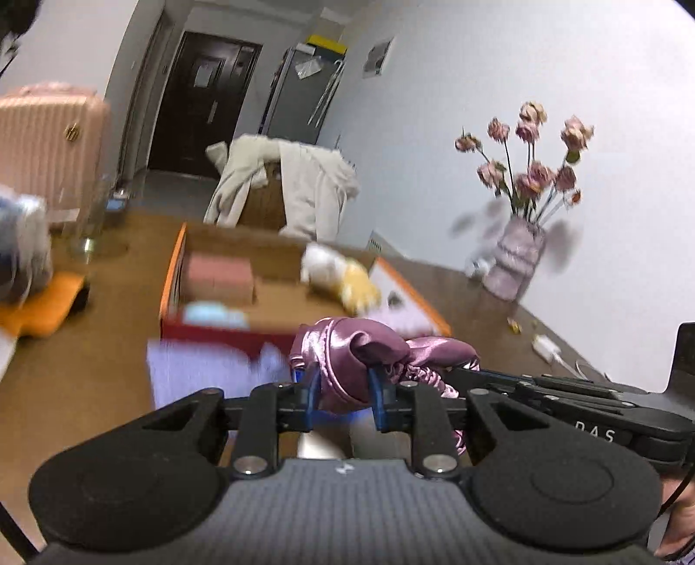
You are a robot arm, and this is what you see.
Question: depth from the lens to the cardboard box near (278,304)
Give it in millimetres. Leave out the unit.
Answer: 448

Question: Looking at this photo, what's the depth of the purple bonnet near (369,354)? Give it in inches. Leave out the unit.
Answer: 5.9

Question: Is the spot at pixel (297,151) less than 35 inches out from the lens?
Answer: no

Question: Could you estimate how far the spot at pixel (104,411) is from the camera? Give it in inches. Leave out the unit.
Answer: 7.9

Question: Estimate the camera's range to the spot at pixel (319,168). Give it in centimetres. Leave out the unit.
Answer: 117.6

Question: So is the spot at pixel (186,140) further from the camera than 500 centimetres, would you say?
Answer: no

